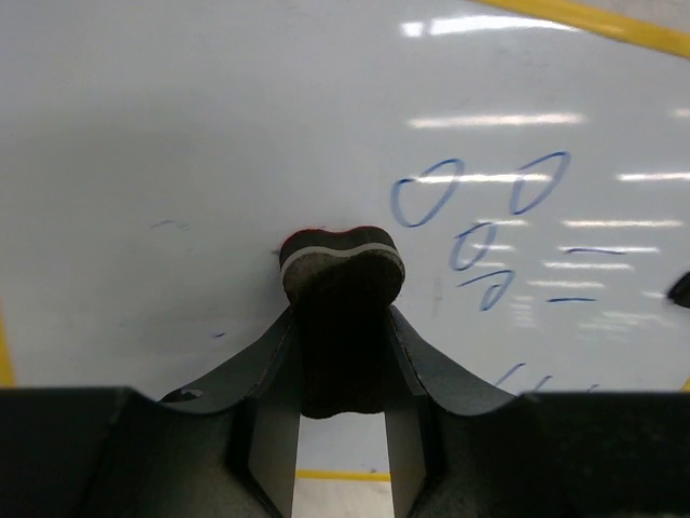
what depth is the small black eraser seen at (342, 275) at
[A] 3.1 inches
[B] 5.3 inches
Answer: B
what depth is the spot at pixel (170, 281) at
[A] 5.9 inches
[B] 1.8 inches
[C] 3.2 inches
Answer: A
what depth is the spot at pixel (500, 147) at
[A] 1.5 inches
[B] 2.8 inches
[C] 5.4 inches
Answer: C
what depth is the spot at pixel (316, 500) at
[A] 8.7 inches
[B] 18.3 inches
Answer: A
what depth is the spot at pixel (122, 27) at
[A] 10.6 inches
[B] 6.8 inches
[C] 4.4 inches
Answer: C
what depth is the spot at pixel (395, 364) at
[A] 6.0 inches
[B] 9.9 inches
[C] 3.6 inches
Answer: C
